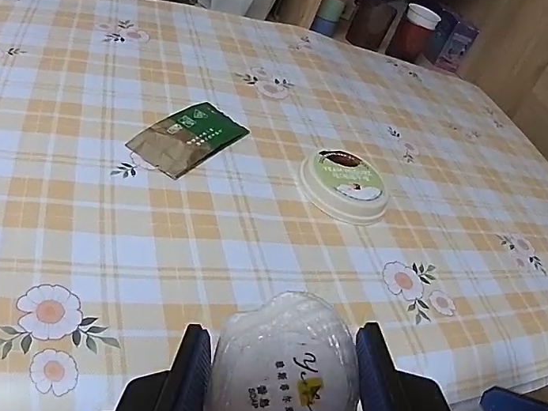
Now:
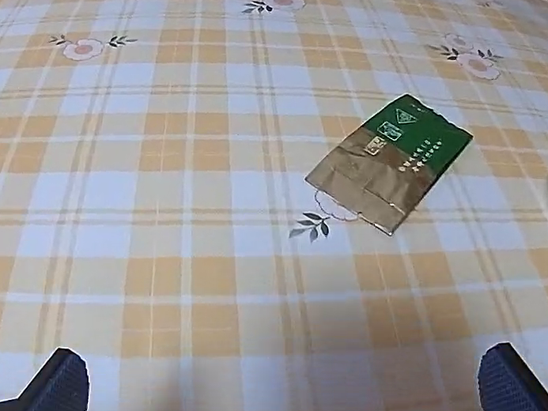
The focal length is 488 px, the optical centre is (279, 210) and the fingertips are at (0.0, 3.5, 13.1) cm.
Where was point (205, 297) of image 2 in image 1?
[54, 200]
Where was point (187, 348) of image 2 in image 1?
[41, 224]
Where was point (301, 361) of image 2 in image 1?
[108, 238]
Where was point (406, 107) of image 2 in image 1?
[203, 109]
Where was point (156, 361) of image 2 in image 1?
[22, 230]
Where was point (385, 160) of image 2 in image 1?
[179, 137]
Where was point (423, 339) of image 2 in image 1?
[188, 236]
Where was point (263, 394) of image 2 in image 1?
[84, 252]
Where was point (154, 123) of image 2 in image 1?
[34, 105]
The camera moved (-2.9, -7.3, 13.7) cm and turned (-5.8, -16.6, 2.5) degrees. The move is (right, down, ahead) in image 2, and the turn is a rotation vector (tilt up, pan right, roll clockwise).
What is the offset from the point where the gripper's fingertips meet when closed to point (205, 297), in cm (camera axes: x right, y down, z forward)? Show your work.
Match in image 1: (54, 200)
Lens distortion: large, but it mostly cancels out here
Corrected for the turn = (54, 200) rotated by (5.8, 16.6, -2.5) degrees = (207, 159)
Disparity in y = 159 - 297 = -138 px
Pixels from centre = 159 - 210 = -51 px
Depth = (focal length * move down - pixels from centre * move ahead) / disparity = (488 * (-7.3) - (-51) * 13.7) / (-138) = (-3562.4 - (-698.7)) / (-138) = -2863.7 / (-138) = 20.8 cm
Right of the camera = (x - centre x) * depth / focal length = (205 - 279) * 20.8 / 488 = -3.2 cm
Down from the camera = (y - centre y) * depth / focal length = (297 - 210) * 20.8 / 488 = 3.7 cm
Offset = (right, down, depth) - fingertips = (-3.2, 3.7, 20.8) - (0.0, 3.5, 13.1) = (-3.2, 0.2, 7.7) cm
Would closing now pinch that exact spot? no
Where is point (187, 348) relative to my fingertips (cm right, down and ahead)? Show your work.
Match in image 1: (41, 224)
Lens distortion: large, but it mostly cancels out here
Corrected for the turn = (41, 224) rotated by (5.8, 16.6, -2.5) degrees = (198, 182)
Disparity in y = 182 - 348 = -166 px
Pixels from centre = 182 - 210 = -28 px
Depth = (focal length * move down - pixels from centre * move ahead) / disparity = (488 * (-7.3) - (-28) * 13.7) / (-166) = (-3562.4 - (-383.6)) / (-166) = -3178.8 / (-166) = 19.1 cm
Right of the camera ≈ -3.8 cm
Down from the camera ≈ 5.7 cm
Offset = (right, down, depth) - fingertips = (-3.8, 5.7, 19.1) - (0.0, 3.5, 13.1) = (-3.8, 2.2, 6.0) cm
Would closing now pinch that exact spot? no
